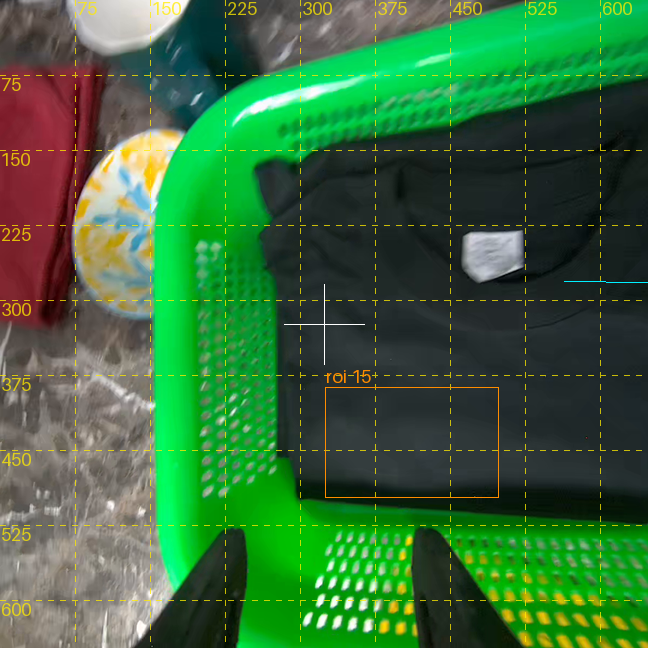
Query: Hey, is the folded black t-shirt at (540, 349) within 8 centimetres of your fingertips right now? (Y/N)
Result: N
